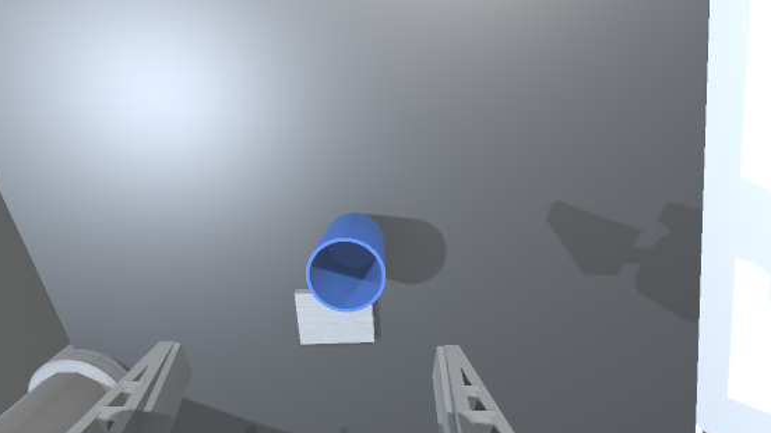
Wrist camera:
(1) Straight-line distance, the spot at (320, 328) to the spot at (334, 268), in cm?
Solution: roughly 6.0 centimeters
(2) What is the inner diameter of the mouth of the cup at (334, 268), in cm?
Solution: roughly 4.7 centimeters
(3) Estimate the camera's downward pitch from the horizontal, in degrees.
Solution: roughly 75 degrees
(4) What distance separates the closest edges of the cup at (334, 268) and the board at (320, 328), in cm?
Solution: roughly 1.6 centimeters
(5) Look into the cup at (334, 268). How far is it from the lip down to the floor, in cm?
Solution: roughly 6.9 centimeters
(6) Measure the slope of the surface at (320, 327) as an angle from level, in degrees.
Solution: roughly 0 degrees
